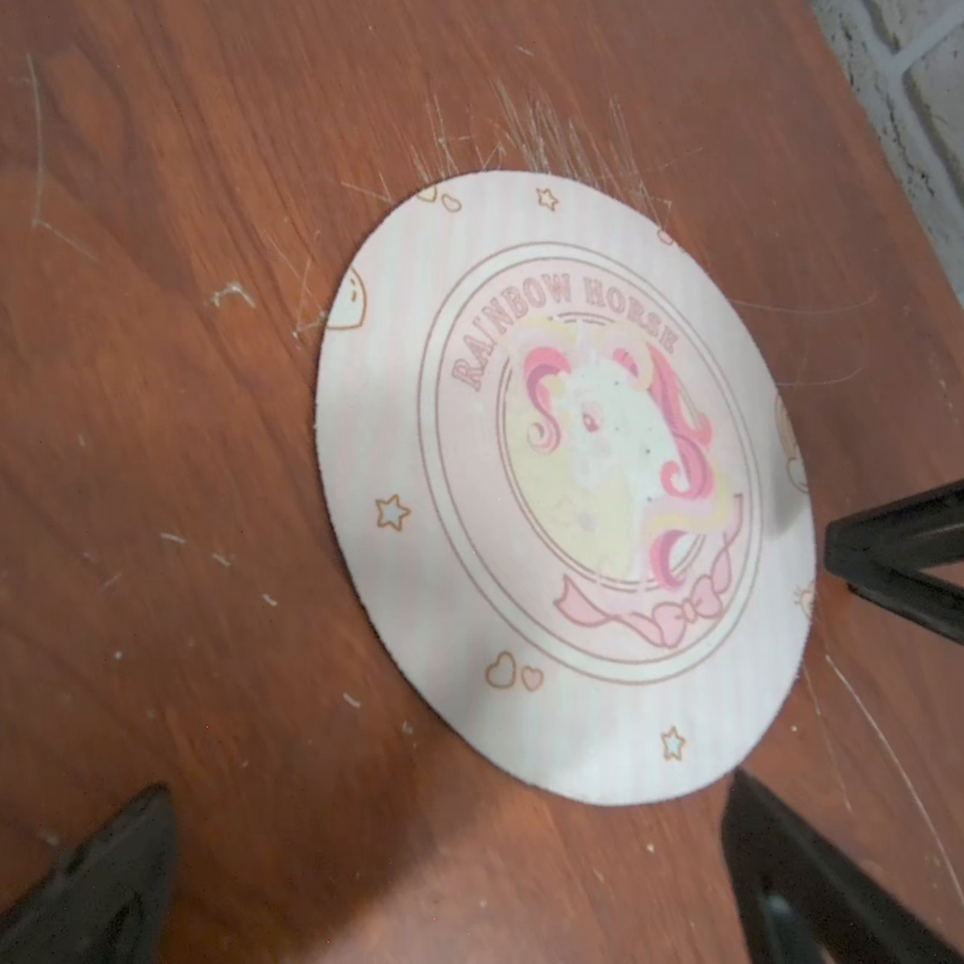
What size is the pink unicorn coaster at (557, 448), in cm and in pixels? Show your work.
Real span ≈ 17.4 cm
Opposite edges: (453, 179), (678, 795)
Span in pixels = √((678 − 453)² + (795 − 179)²) = 656 px
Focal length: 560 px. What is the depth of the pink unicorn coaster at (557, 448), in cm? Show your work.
Distance = focal length × real span ÷ span in pixels = 560 × 17.4 ÷ 656 = 14.9 cm
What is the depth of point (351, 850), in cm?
11.1
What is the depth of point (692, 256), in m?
0.214
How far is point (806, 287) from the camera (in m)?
0.247
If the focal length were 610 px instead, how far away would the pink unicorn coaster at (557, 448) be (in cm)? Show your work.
Distance = focal length × real span ÷ span in pixels = 610 × 17.4 ÷ 656 = 16.2 cm
